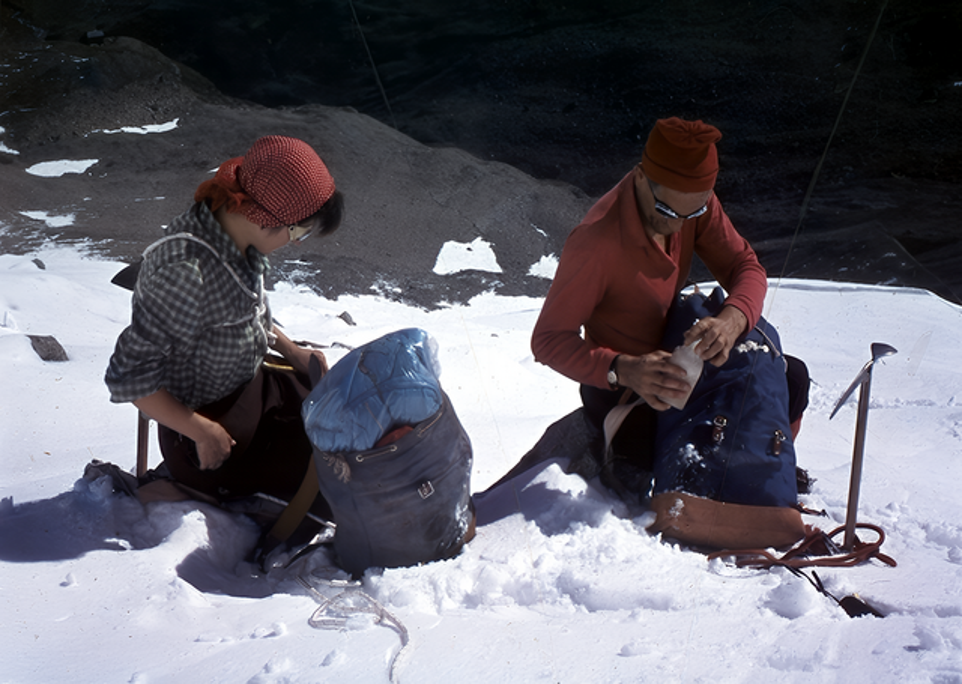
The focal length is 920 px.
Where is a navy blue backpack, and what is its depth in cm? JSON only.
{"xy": [728, 444], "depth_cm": 242.5}
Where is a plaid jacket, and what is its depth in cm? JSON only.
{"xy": [193, 316], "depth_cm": 223.8}
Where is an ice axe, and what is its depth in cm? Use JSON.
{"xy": [859, 436], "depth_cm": 229.4}
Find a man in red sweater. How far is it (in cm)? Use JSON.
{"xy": [648, 277], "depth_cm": 256.9}
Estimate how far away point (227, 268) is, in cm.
228.2
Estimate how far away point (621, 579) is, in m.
2.128
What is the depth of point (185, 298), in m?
2.210
